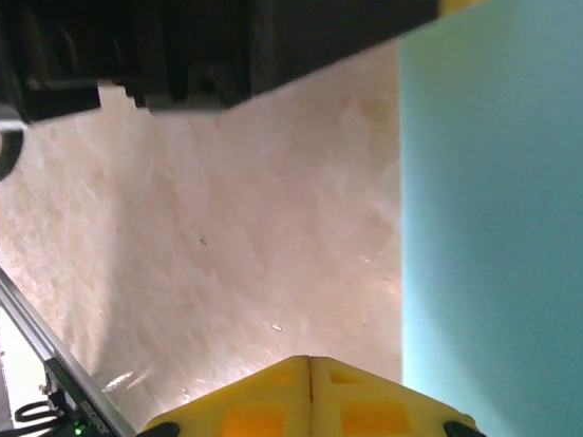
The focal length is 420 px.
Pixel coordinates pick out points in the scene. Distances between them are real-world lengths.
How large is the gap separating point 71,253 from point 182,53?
30.6 cm

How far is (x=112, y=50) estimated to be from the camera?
0.074 metres

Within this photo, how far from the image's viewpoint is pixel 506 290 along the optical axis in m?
0.113

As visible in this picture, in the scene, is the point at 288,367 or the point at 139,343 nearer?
the point at 288,367

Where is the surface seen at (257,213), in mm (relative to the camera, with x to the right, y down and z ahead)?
(-14, -2, 177)

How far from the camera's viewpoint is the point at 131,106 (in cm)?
22.7

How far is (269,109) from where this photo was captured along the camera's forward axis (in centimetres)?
15.9

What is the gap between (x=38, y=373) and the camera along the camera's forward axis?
490 millimetres

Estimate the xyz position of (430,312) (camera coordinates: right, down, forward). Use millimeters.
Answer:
(44, 30, 131)

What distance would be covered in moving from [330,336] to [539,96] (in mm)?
109

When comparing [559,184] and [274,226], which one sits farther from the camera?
[274,226]

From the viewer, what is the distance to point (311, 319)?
168 mm

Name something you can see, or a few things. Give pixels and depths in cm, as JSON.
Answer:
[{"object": "dark casing", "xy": [180, 27], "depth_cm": 7.7}]

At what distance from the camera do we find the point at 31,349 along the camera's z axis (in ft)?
1.614

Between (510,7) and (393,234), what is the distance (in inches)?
2.75

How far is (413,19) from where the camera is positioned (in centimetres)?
7.3

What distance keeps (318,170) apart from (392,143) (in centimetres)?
3.1

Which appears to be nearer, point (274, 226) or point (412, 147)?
point (412, 147)
